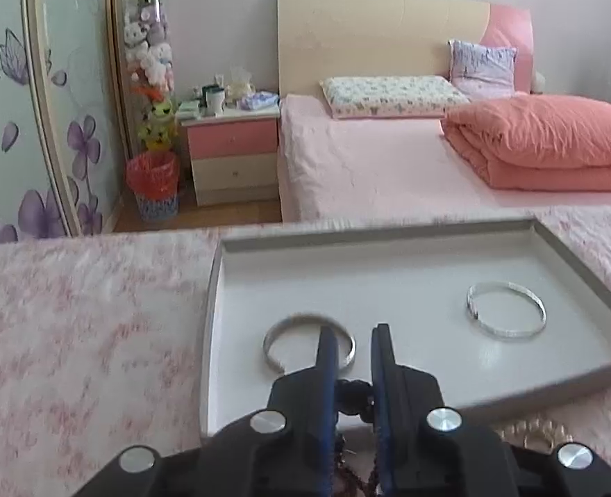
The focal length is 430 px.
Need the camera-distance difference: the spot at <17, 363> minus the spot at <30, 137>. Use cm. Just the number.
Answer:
-93
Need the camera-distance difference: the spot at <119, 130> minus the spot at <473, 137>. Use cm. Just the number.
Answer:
68
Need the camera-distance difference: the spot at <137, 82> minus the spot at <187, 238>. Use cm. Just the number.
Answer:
144
